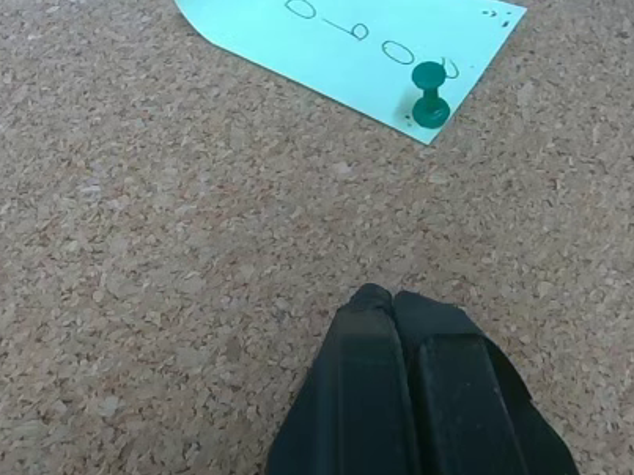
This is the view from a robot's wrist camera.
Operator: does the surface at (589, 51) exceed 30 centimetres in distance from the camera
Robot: no
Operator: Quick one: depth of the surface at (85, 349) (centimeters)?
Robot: 10.3 centimetres
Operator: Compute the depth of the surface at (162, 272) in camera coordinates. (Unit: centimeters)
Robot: 11.1 centimetres
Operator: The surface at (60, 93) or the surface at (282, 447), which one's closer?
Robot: the surface at (282, 447)
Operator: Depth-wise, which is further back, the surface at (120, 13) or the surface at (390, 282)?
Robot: the surface at (120, 13)
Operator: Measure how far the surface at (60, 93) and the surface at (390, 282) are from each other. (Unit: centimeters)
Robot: 8.4 centimetres
